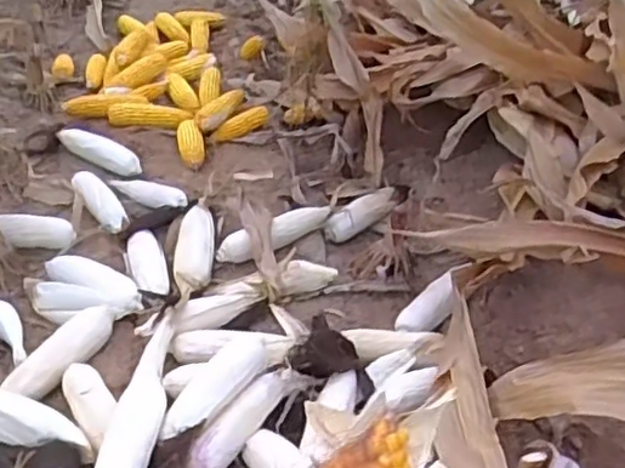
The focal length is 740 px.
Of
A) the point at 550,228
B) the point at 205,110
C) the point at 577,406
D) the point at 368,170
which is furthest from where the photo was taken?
the point at 205,110

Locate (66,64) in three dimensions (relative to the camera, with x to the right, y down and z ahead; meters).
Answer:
(-0.618, -0.425, 1.829)

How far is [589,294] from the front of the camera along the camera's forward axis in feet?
3.951

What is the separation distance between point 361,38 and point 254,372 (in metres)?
0.799

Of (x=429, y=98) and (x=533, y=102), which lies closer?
(x=533, y=102)

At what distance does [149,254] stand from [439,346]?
50.6 cm

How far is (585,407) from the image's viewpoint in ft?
2.969

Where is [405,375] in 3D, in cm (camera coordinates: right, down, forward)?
(13.1, 19.8, 104.7)

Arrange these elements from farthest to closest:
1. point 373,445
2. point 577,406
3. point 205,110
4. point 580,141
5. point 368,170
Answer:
1. point 205,110
2. point 368,170
3. point 580,141
4. point 577,406
5. point 373,445

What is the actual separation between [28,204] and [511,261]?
35.05 inches

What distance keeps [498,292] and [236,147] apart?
653 mm

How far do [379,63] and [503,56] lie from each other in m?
0.270

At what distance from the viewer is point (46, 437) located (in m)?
0.891

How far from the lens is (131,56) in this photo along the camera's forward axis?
1770 millimetres

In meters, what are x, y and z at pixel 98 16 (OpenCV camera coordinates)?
(-0.580, -0.592, 1.985)

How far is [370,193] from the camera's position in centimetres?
143.3

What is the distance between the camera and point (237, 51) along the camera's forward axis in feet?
6.568

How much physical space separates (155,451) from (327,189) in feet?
2.447

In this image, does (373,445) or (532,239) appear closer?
(373,445)

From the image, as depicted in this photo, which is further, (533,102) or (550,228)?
(533,102)

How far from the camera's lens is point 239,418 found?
0.942 meters

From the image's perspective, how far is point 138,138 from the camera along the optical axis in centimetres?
158.6

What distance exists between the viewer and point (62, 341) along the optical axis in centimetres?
101.2
